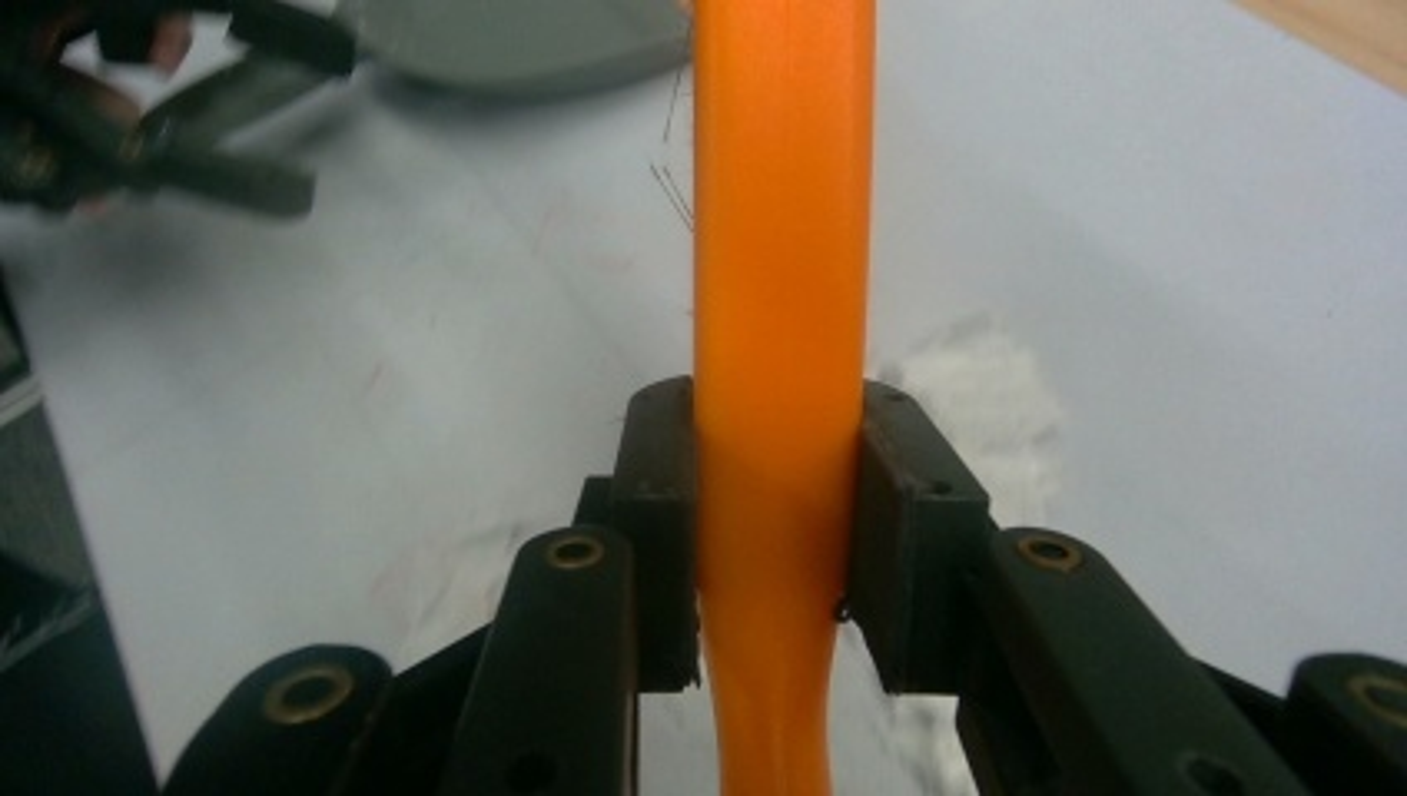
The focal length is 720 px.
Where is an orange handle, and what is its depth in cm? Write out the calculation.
Position in the image: (784, 51)
Endpoints: (698, 398), (861, 398)
Span in the image = 861 - 698 = 163 px
Physical span ≈ 2.0 cm
Distance from the camera = focal length × physical span / span in the image = 720 × 2.0 / 163 = 8.8 cm
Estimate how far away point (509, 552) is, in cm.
24.2
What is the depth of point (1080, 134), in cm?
28.4
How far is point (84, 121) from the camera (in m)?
0.22
